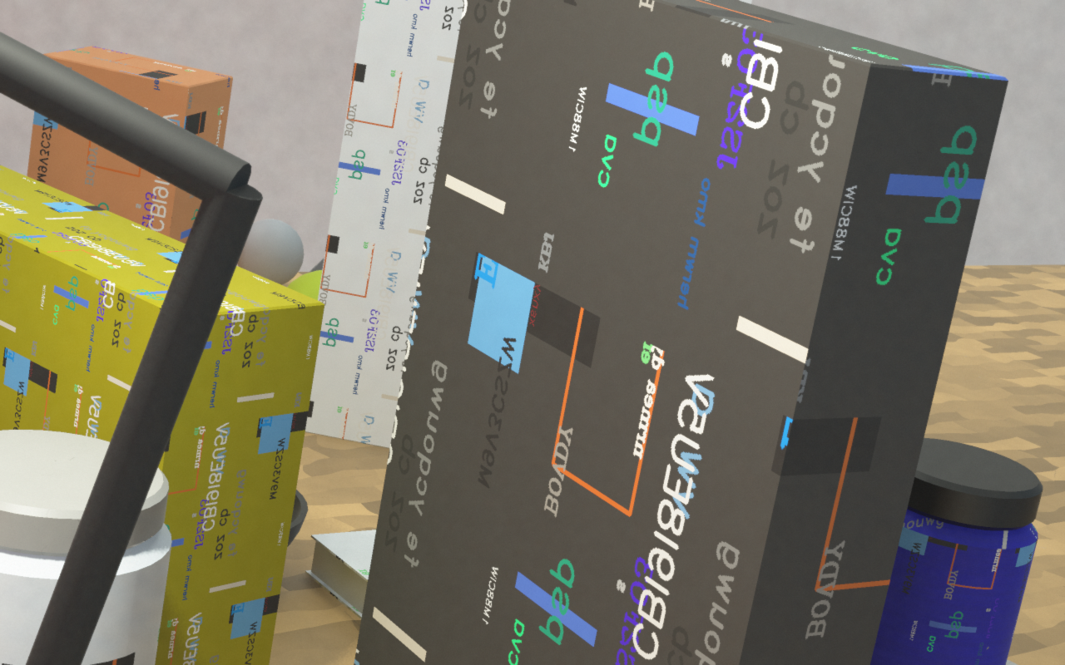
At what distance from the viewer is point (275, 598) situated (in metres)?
0.762

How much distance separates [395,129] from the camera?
105.9 centimetres

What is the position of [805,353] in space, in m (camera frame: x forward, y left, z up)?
(0.564, -0.076, -0.006)

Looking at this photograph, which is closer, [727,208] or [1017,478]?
[727,208]

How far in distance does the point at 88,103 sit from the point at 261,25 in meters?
3.444

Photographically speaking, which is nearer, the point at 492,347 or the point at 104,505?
the point at 104,505

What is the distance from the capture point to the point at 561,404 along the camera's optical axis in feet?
2.166

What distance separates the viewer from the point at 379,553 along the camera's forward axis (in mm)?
756

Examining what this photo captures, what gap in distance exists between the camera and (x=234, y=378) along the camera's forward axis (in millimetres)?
711

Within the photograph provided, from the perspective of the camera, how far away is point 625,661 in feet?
2.073

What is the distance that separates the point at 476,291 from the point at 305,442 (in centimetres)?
40.7

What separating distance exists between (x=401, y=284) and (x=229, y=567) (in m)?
0.361

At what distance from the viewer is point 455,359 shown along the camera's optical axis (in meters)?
0.713

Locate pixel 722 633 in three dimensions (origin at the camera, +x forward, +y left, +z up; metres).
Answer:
(0.593, -0.056, -0.088)

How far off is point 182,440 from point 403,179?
0.386 m

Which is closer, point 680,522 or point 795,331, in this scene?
point 795,331

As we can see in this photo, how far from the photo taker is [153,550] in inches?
24.80
